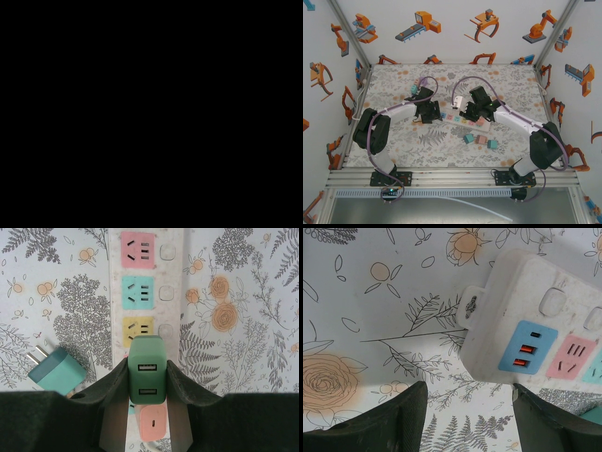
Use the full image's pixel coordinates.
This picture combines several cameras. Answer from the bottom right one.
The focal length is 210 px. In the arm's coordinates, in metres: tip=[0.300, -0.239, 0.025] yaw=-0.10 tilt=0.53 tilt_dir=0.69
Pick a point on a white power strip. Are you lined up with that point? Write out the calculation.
White power strip: at (513, 289)
Going straight down, the gripper lands at: (460, 373)
Gap right in the picture ≈ 0.019 m
Gap up in the picture ≈ 0.066 m
Picture right, in the arm's axes = (cos(yaw), sin(yaw)) = (cos(-0.10), sin(-0.10)) = (0.995, -0.100)
Picture up, in the arm's axes = (-sin(yaw), cos(yaw)) = (0.100, 0.995)
Move = gap right × picture right + gap up × picture up = 0.019 × (0.995, -0.100) + 0.066 × (0.100, 0.995) = (0.026, 0.064) m
New position = tip + move = (0.300, -0.239) + (0.026, 0.064) = (0.326, -0.175) m
Distance to move = √(0.026² + 0.064²) = 0.069 m
Lined up (within 0.02 m)? 0.069 ≥ 0.02, so no
